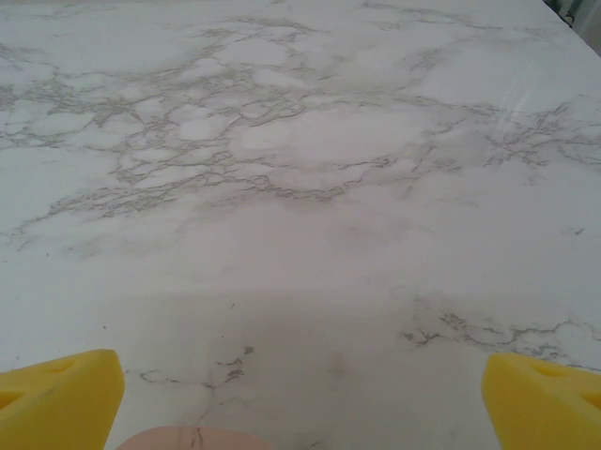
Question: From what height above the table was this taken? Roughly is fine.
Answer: 15 centimetres

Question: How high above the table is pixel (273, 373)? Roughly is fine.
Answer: 0 centimetres

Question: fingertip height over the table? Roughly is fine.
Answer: 5 centimetres

